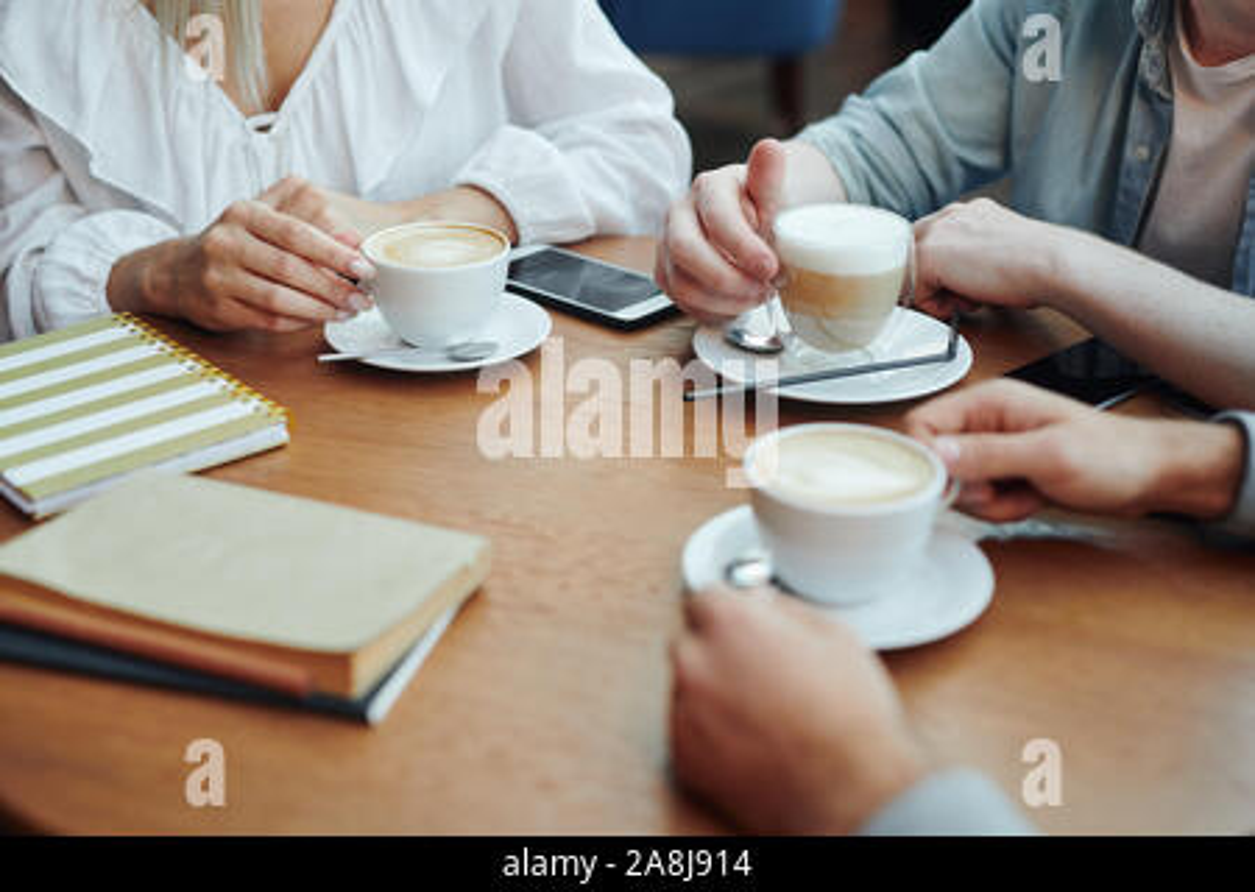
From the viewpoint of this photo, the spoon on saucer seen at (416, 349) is 1191 mm away.
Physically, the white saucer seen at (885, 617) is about 157 mm in length.
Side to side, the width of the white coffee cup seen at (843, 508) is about 90 mm.
